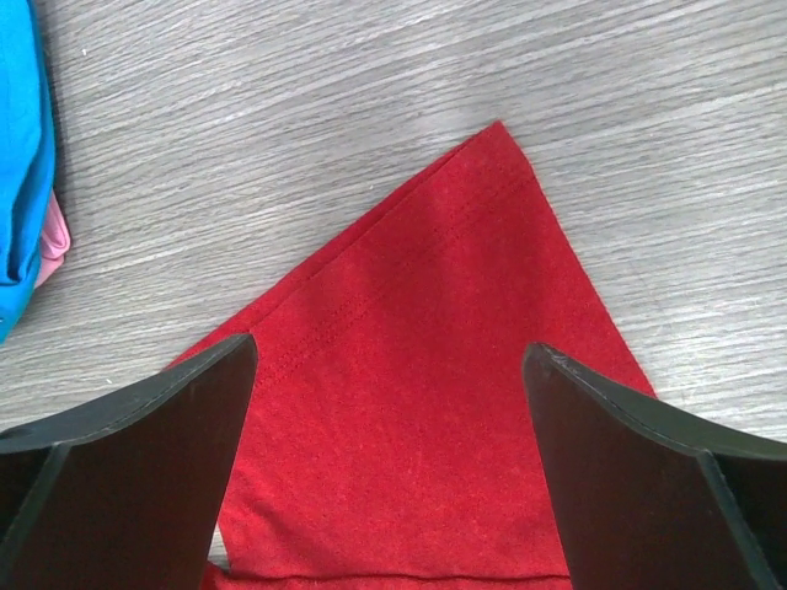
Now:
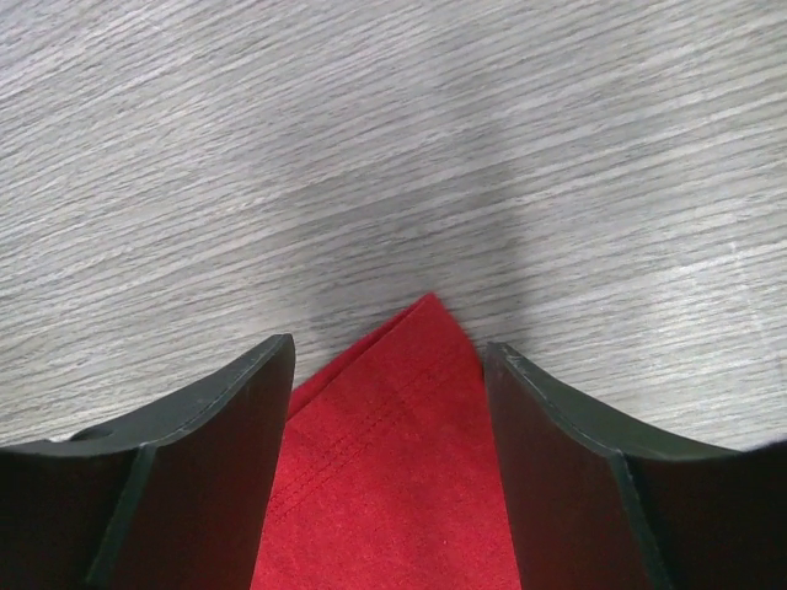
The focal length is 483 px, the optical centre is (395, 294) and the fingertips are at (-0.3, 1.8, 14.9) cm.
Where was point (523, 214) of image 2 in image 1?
[589, 52]
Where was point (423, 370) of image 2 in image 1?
[481, 191]
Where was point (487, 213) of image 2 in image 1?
[558, 50]
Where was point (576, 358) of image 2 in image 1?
[625, 179]
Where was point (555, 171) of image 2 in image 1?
[620, 14]
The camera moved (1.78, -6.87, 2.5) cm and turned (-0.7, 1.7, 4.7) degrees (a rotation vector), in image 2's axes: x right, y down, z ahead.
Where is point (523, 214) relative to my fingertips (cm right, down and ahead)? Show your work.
Match in image 1: (589, 52)
Lens distortion: small
With the camera's turn undone = (589, 52) rotated by (0.7, -1.7, -4.7) degrees = (553, 33)
Shift in y = 33 - 214 = -181 px
Pixels from centre = 33 - 294 = -261 px
Depth = (focal length * move down - pixels from centre * move ahead) / shift = (483 * (-6.87) - (-261) * 2.5) / (-181) = (-3318.21 - (-652.5)) / (-181) = -2665.71 / (-181) = 14.7 cm
Right of the camera = (x - centre x) * depth / focal length = (523 - 395) * 14.7 / 483 = 3.9 cm
Down from the camera = (y - centre y) * depth / focal length = (214 - 294) * 14.7 / 483 = -2.4 cm
Offset = (right, down, depth) - fingertips = (3.9, -2.4, 14.7) - (-0.3, 1.8, 14.9) = (4.2, -4.2, -0.2) cm
Is that point where the fingertips would close? no
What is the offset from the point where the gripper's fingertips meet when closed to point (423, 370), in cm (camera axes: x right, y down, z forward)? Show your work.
Match in image 1: (481, 191)
Lens distortion: small
With the camera's turn undone = (481, 191) rotated by (0.7, -1.7, -4.7) degrees = (458, 179)
Shift in y = 179 - 370 = -191 px
Pixels from centre = 179 - 294 = -115 px
Depth = (focal length * move down - pixels from centre * move ahead) / shift = (483 * (-6.87) - (-115) * 2.5) / (-191) = (-3318.21 - (-287.5)) / (-191) = -3030.71 / (-191) = 15.9 cm
Right of the camera = (x - centre x) * depth / focal length = (423 - 395) * 15.9 / 483 = 0.9 cm
Down from the camera = (y - centre y) * depth / focal length = (370 - 294) * 15.9 / 483 = 2.5 cm
Offset = (right, down, depth) - fingertips = (0.9, 2.5, 15.9) - (-0.3, 1.8, 14.9) = (1.2, 0.7, 1.0) cm
Is that point where the fingertips would close? maybe
